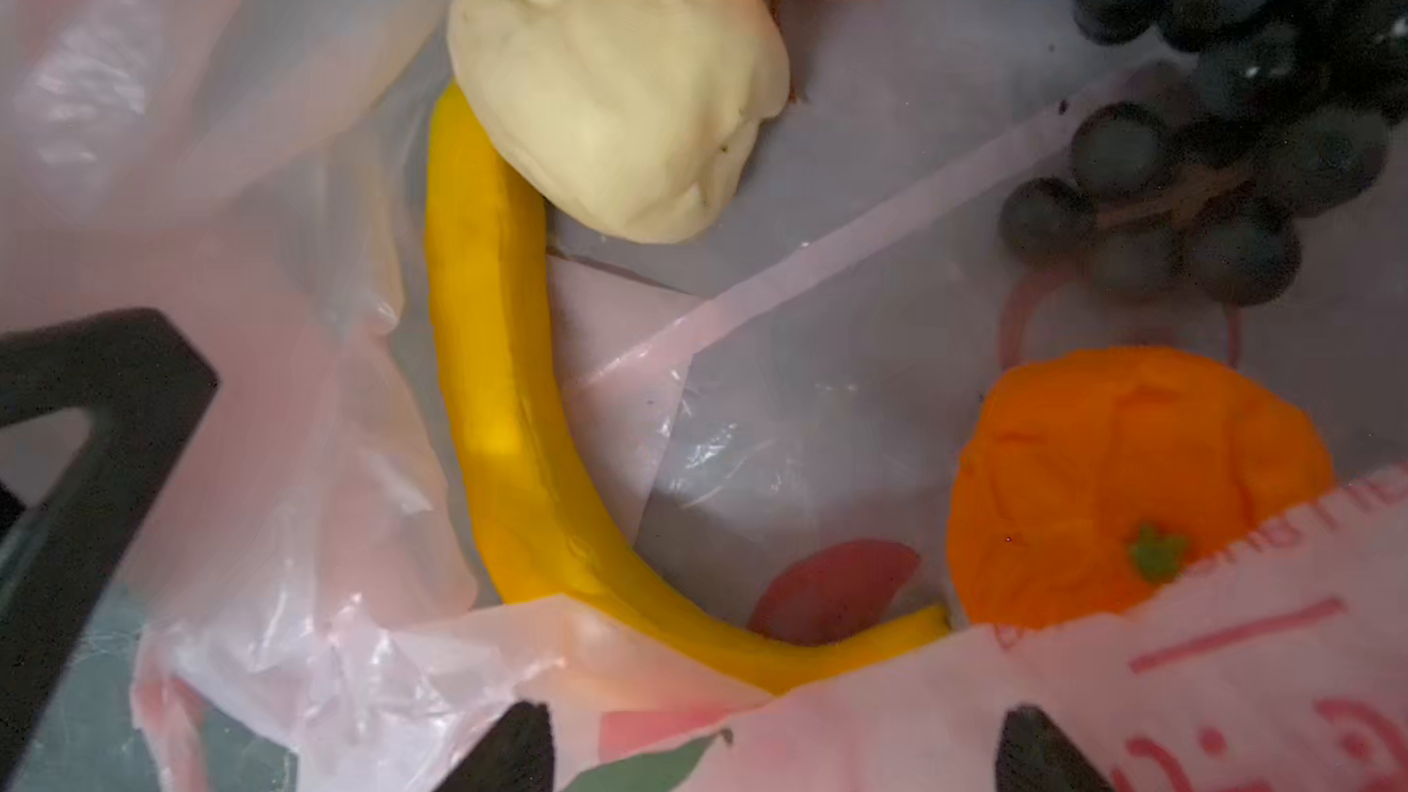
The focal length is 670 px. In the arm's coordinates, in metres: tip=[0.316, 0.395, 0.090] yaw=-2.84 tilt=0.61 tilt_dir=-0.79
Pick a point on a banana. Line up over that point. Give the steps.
Banana: pixel (491, 393)
Where the gripper would land: (863, 588)
Gap right in the image ≈ -0.083 m
Gap up in the image ≈ 0.046 m
Image right, in the arm's axes = (cos(yaw), sin(yaw)) = (cos(-2.84), sin(-2.84)) = (-0.955, -0.297)
Image up, in the arm's axes = (-sin(yaw), cos(yaw)) = (0.297, -0.955)
Move = gap right × image right + gap up × image up = -0.083 × (-0.955, -0.297) + 0.046 × (0.297, -0.955) = (0.093, -0.019) m
New position = tip + move = (0.316, 0.395) + (0.093, -0.019) = (0.409, 0.376) m
Distance to move = √(0.093² + (-0.019)²) = 0.095 m
Lined up before the move (within 0.02 m)? 0.095 ≥ 0.02, so no
